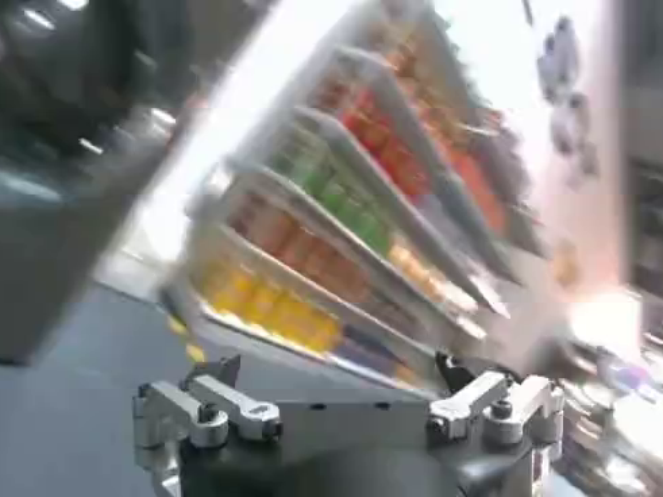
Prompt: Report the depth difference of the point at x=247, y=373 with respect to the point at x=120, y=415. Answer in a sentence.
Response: The point at x=247, y=373 is farther from the camera than the point at x=120, y=415 by 85.1 cm.

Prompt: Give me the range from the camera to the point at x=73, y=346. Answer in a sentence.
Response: By my estimate, the point at x=73, y=346 is 119.1 cm from the camera.

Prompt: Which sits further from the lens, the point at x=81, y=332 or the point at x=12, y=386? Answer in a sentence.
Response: Of the pair the point at x=12, y=386 and the point at x=81, y=332, the one farther out is the point at x=81, y=332.

